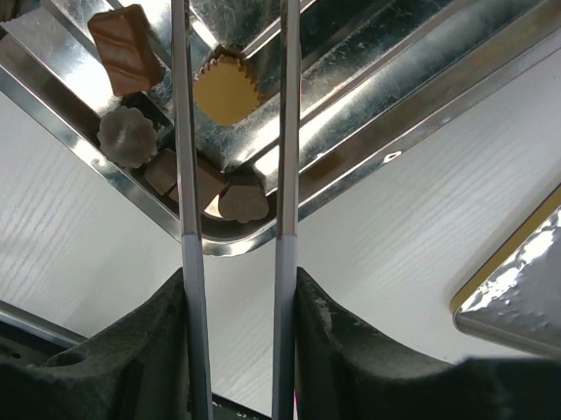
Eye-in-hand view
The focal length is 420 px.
If the mid-brown bar is dragged toward the tan cup, which side of the mid-brown bar trails, left or right?
Left.
If the image were rotated by 180 degrees, would the mid-brown bar lie to the right or left of the tan cup?
Right.
